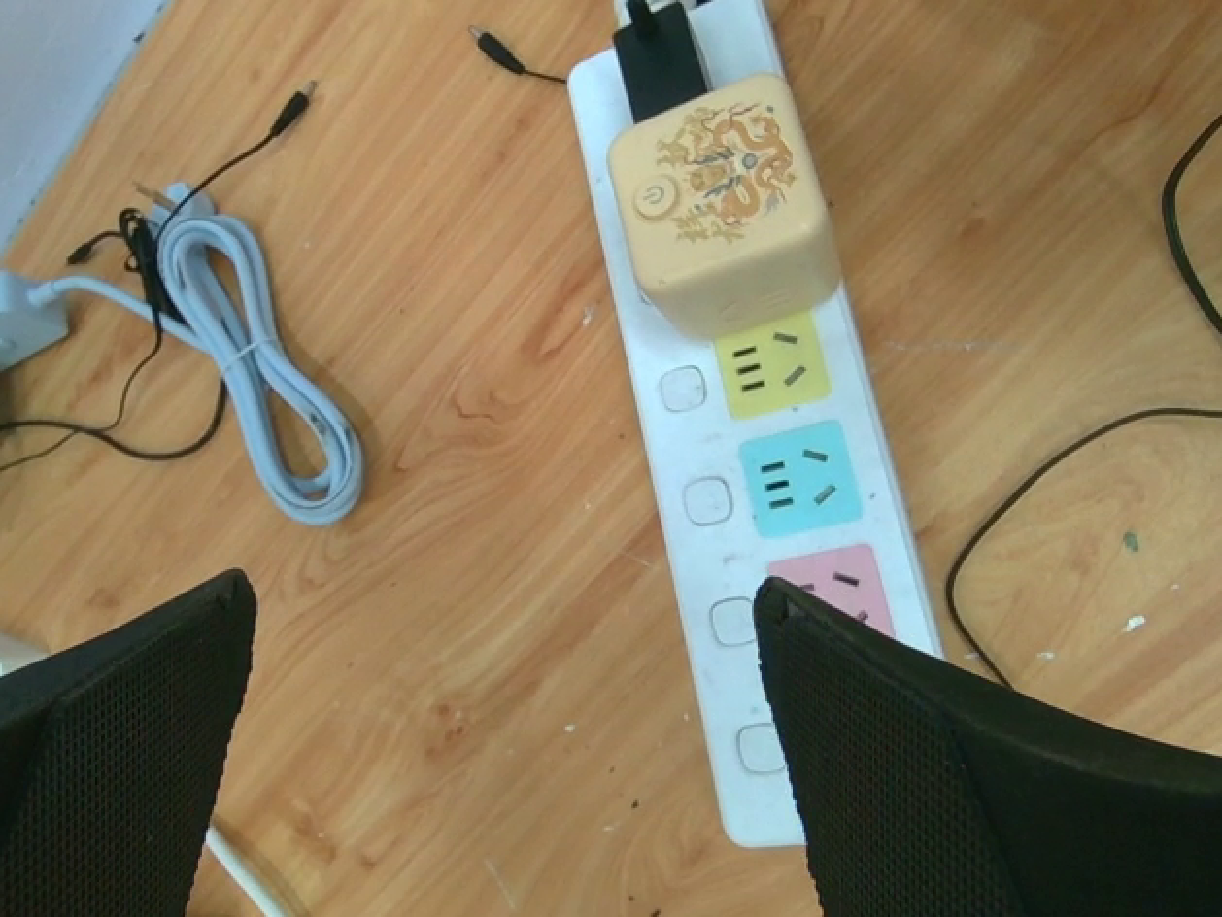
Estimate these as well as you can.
### With the gripper opened to 30 millimeters, will the tan plug at (725,195) fit between the fingers? (Y/N)
N

### Does the tan plug at (725,195) or the strip at (696,506) sit farther from the camera?
The strip

### How distant is the tan plug at (725,195) from the strip at (696,506)? No need to be exact.
104 millimeters

